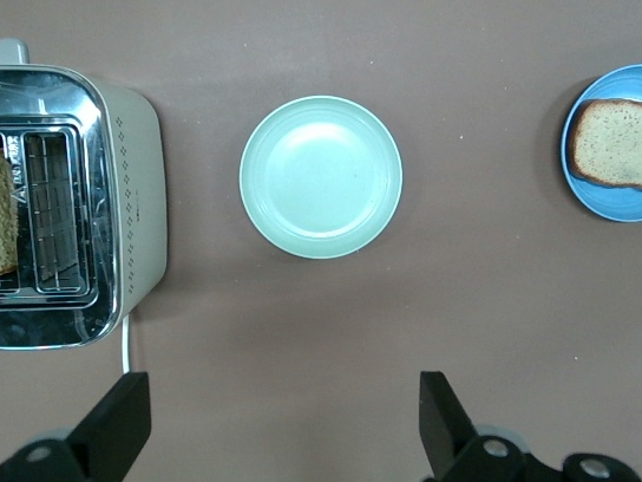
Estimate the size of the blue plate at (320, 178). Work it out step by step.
Actual size ≈ 19.9 cm
Opposite edges: (321, 96), (321, 258)
Size in pixels = 258 − 96 = 162 px
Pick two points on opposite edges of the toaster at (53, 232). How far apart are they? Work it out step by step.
Actual size ≈ 24.5 cm
Opposite edges: (43, 65), (61, 347)
Size in pixels = √((61 − 43)² + (347 − 65)²) = 283 px
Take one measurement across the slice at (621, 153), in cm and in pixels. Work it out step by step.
Actual size ≈ 10.7 cm
Opposite edges: (616, 186), (631, 101)
Size in pixels = √((631 − 616)² + (186 − 101)²) = 86 px
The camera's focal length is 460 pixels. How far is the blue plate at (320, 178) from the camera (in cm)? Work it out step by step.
Depth = focal length × actual size / size in pixels = 460 × 19.9 / 162 = 56.5 cm
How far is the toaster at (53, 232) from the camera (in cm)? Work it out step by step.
Depth = focal length × actual size / size in pixels = 460 × 24.5 / 283 = 39.8 cm
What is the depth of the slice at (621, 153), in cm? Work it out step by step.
Depth = focal length × actual size / size in pixels = 460 × 10.7 / 86 = 57.2 cm
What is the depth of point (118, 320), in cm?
42.0
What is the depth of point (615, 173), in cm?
57.7
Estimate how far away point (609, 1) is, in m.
0.573
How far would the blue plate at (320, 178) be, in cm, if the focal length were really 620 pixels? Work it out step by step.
Depth = focal length × actual size / size in pixels = 620 × 19.9 / 162 = 76.2 cm
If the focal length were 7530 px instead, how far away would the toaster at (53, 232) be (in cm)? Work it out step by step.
Depth = focal length × actual size / size in pixels = 7530 × 24.5 / 283 = 651.9 cm
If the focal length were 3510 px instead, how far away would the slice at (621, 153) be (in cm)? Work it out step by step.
Depth = focal length × actual size / size in pixels = 3510 × 10.7 / 86 = 436.7 cm
